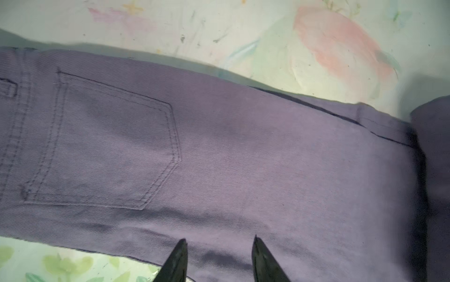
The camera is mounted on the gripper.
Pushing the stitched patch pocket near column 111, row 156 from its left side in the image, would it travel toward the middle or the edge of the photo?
The middle.
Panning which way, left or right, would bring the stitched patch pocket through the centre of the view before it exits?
Left.
